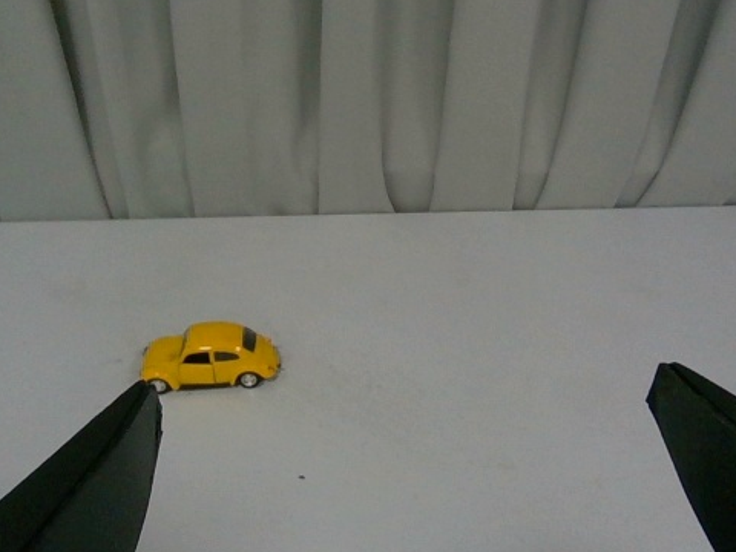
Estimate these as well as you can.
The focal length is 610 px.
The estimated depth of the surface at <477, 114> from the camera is 23.9 in.
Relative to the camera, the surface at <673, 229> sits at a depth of 28.1 in.
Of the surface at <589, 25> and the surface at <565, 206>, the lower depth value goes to the surface at <589, 25>.
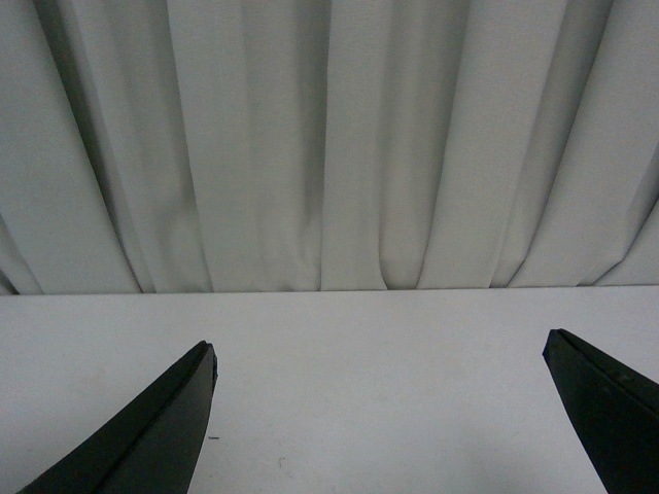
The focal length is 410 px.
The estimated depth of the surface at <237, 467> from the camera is 13.5 in.
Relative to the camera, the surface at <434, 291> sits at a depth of 21.8 in.
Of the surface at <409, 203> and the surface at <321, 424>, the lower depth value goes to the surface at <321, 424>.
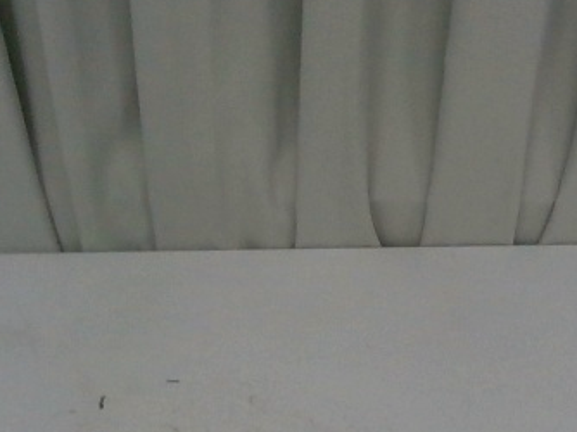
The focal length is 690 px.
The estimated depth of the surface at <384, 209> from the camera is 25.7 in.
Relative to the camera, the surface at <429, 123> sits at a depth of 24.4 in.
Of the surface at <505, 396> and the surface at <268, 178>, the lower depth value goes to the surface at <505, 396>.
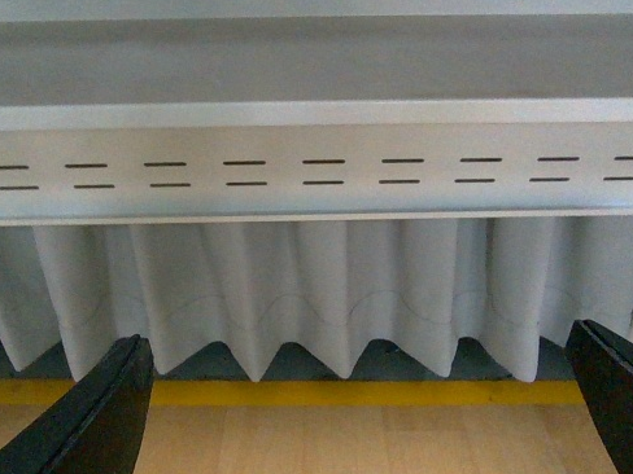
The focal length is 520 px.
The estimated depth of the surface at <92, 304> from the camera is 29.9 in.
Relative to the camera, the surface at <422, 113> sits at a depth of 17.5 in.
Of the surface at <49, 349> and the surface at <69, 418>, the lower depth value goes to the surface at <69, 418>.
